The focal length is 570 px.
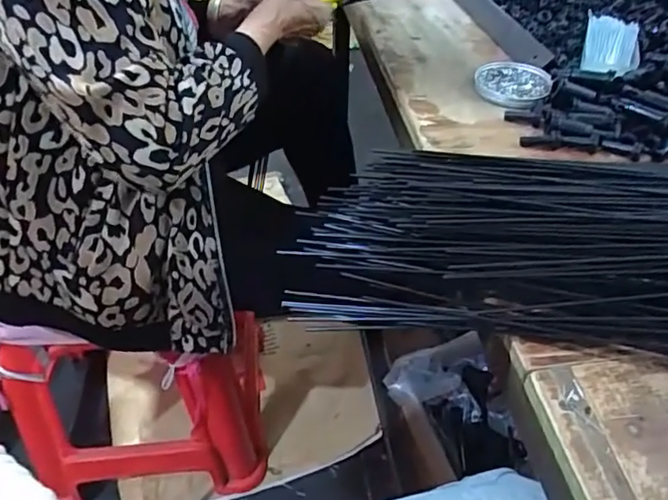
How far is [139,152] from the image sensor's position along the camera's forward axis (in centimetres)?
52.2

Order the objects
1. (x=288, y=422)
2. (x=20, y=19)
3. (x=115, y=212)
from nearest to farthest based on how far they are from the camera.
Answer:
(x=20, y=19)
(x=115, y=212)
(x=288, y=422)

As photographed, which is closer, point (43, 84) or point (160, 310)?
point (43, 84)

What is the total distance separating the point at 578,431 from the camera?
34.3 cm

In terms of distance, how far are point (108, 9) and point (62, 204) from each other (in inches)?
8.97

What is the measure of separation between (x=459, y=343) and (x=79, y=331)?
1.960 feet

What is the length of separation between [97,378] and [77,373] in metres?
0.047

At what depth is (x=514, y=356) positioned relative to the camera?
39.3 cm

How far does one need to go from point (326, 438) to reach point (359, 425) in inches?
2.85

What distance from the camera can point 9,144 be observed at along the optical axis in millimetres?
586

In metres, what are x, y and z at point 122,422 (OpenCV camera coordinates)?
(-0.409, 0.333, 1.146)

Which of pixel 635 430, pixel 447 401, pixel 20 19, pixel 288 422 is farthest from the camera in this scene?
pixel 288 422

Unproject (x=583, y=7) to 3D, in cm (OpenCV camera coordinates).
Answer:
(34.5, -33.6, 76.3)

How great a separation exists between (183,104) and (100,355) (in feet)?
2.906

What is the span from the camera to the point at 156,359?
4.100 feet

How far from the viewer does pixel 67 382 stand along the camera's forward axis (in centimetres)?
123.9

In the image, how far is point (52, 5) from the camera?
472 mm

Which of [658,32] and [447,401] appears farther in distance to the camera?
[447,401]

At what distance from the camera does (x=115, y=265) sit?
655 mm

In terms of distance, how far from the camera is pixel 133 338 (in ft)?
2.362

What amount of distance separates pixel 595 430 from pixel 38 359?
735 mm

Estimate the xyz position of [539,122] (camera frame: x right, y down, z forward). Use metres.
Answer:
(0.217, -0.135, 0.591)
